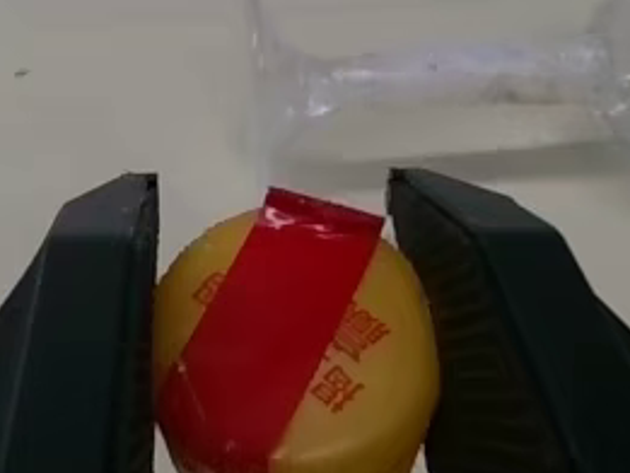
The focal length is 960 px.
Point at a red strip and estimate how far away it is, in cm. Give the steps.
Location: (245, 370)
Edge pixels: (201, 463), (323, 201)
Apparent size = √((323 − 201)² + (463 − 201)²) = 289 px
Real size ≈ 2.5 cm
Depth = focal length × real size / apparent size = 960 × 2.5 / 289 = 8.3 cm
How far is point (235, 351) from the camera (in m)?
0.077
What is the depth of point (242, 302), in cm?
8.0
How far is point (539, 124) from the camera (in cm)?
24.1
